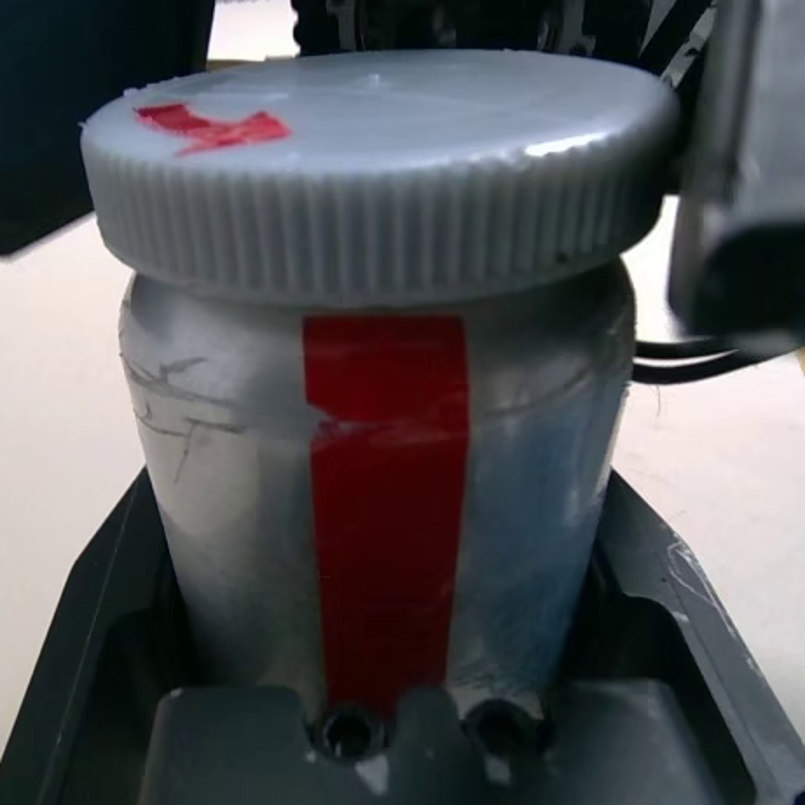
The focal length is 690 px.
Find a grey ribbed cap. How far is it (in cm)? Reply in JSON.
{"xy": [395, 177], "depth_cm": 5.1}
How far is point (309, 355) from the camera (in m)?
0.061
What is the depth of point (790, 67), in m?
0.053
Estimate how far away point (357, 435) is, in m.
0.063
